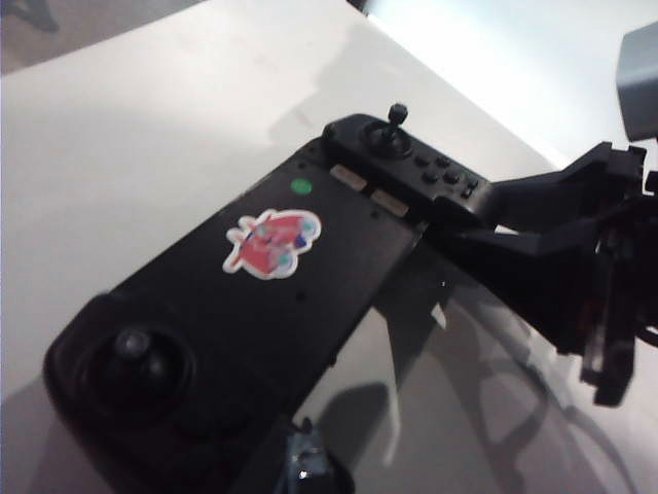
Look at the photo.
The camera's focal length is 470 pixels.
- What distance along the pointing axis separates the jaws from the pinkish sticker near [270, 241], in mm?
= 125
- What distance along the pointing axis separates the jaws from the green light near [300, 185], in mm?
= 164
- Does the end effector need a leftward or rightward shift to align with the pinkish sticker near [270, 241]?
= left
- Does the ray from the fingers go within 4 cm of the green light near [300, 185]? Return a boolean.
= true
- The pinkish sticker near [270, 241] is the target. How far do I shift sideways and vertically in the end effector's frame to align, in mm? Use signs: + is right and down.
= [-23, 22]
